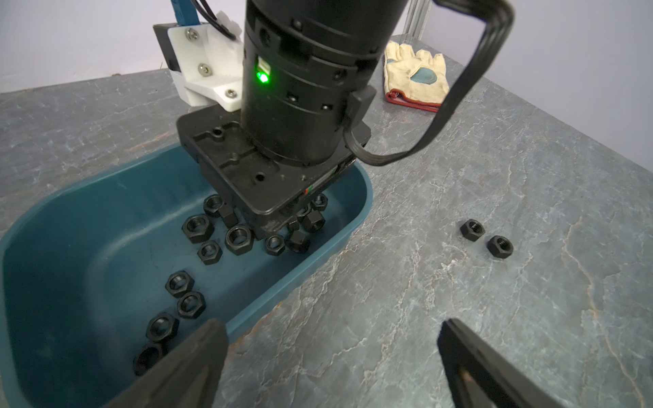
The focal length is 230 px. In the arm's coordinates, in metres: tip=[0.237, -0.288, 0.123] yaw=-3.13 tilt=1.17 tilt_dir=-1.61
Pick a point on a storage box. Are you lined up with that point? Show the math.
Storage box: at (88, 240)
Going straight down, the gripper lands at: (313, 366)
Error right in the picture ~ -0.194 m
Error up in the picture ~ 0.079 m
Picture right, in the arm's axes = (cos(yaw), sin(yaw)) = (cos(-3.13), sin(-3.13)) = (-1.000, -0.012)
Picture up, in the arm's axes = (-sin(yaw), cos(yaw)) = (0.012, -1.000)
Move = error right * picture right + error up * picture up = -0.194 * (-1.000, -0.012) + 0.079 * (0.012, -1.000) = (0.195, -0.077) m
New position = tip + move = (0.237, -0.288) + (0.195, -0.077) = (0.432, -0.365) m
Length of the move = sqrt(0.195**2 + (-0.077)**2) = 0.210 m
Lined up (within 0.02 m)? 0.210 >= 0.02, so no
